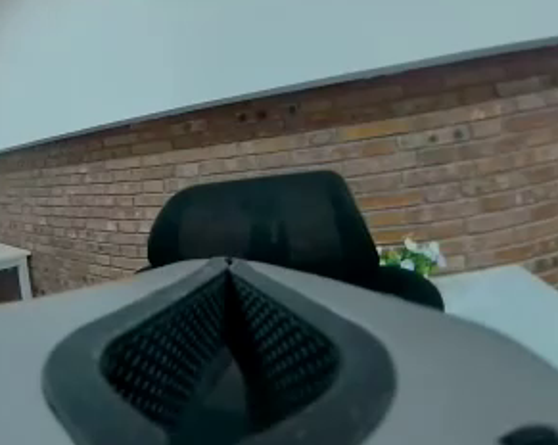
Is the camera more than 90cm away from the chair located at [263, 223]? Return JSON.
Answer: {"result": false}
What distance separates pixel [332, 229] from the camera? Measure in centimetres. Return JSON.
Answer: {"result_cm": 40.7}
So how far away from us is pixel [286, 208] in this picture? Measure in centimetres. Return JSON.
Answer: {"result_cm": 42.9}
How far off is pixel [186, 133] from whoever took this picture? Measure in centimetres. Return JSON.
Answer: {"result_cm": 105.7}
